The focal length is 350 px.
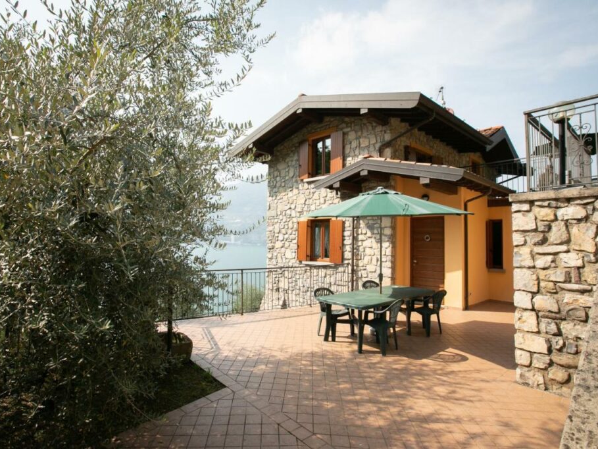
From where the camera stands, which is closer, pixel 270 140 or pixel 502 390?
pixel 502 390

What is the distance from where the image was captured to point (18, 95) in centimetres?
156

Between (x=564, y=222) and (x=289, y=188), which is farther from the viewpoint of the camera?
(x=289, y=188)

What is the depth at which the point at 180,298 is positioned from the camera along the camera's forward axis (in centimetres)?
232

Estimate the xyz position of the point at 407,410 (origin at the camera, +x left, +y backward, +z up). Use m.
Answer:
(-1.01, -3.30, -1.73)

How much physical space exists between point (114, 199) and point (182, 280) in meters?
0.67

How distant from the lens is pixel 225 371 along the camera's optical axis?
4112 mm

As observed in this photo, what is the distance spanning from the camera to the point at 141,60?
2.27 meters

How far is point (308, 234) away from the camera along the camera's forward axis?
404 inches

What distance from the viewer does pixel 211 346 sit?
5.12 m

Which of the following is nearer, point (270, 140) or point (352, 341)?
point (352, 341)

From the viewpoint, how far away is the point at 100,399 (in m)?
2.20

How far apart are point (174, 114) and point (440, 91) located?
11624mm

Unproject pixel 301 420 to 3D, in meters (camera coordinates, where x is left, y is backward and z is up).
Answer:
(-0.02, -3.03, -1.70)

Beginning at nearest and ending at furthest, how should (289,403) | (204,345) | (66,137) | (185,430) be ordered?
(66,137) → (185,430) → (289,403) → (204,345)

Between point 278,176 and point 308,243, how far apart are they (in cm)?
274

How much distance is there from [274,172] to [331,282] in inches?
173

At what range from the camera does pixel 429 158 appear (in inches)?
412

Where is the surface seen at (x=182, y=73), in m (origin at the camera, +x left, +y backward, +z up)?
(0.86, -2.52, 1.11)

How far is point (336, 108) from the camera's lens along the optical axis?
30.6 ft

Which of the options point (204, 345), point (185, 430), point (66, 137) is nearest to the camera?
point (66, 137)

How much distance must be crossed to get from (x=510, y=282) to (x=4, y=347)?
10.5 m

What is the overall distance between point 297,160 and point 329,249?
10.5ft
